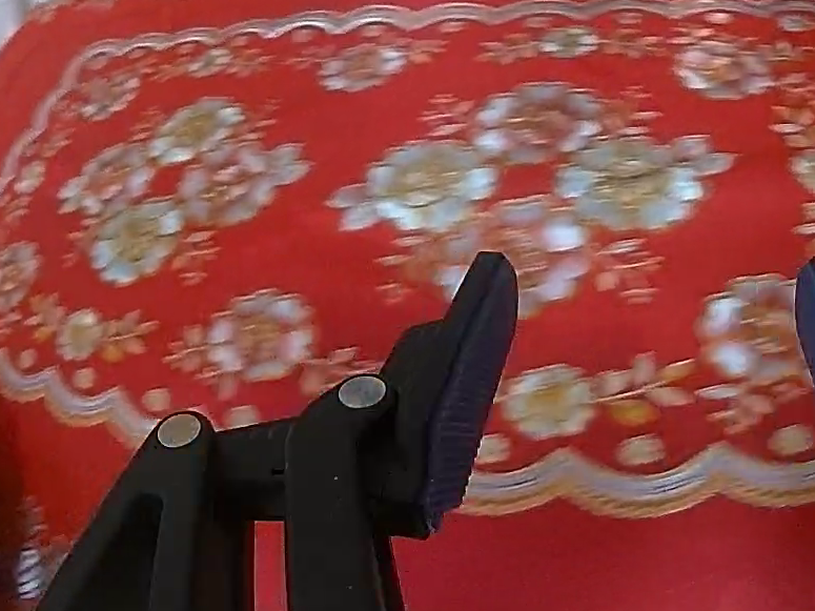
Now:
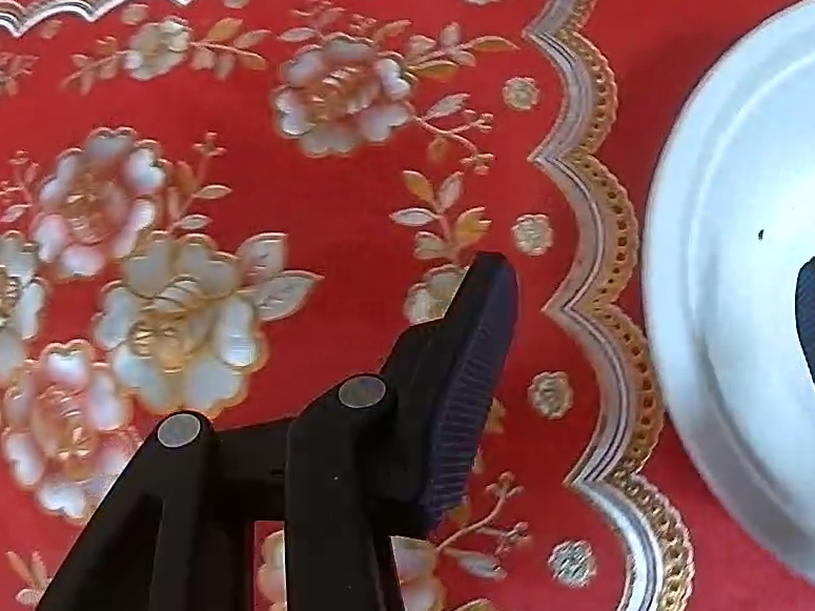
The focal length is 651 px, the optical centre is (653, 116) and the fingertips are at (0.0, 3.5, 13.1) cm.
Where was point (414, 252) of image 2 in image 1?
[788, 143]
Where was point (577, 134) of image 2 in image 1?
out of view
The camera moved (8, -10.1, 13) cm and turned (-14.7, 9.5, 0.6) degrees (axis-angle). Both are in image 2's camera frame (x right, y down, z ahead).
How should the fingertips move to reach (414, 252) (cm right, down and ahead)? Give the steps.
Match in image 1: (788, 143)
Lens distortion: large, but it has little effect on this depth
With the camera's turn undone = (788, 143) rotated by (14.7, -9.5, -0.6) degrees = (679, -26)
Parallax in y = -26 - 252 = -278 px
Pixels from centre = -26 - 116 = -142 px
Depth = (focal length * move down - pixels from centre * move ahead) / parallax = (651 * (-10.1) - (-142) * 13) / (-278) = (-6575.1 - (-1846)) / (-278) = -4729.1 / (-278) = 17.0 cm
Right of the camera ≈ -6.7 cm
Down from the camera ≈ 3.8 cm
Offset = (right, down, depth) - fingertips = (-6.7, 3.8, 17.0) - (0.0, 3.5, 13.1) = (-6.7, 0.3, 3.9) cm
Is that point where the fingertips would close? no
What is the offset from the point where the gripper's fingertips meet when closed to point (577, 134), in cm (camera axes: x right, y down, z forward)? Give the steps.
Match in image 1: out of view, so can't triangulate
Estimated depth ≈ 19.1 cm
Right of the camera = (x - centre x) * depth / focal length = (577 - 653) * 19.1 / 651 = -2.2 cm
Down from the camera = (y - centre y) * depth / focal length = (134 - 116) * 19.1 / 651 = 0.5 cm
Offset = (right, down, depth) - fingertips = (-2.2, 0.5, 19.1) - (0.0, 3.5, 13.1) = (-2.2, -3.0, 6.0) cm
Is that point where the fingertips would close? no
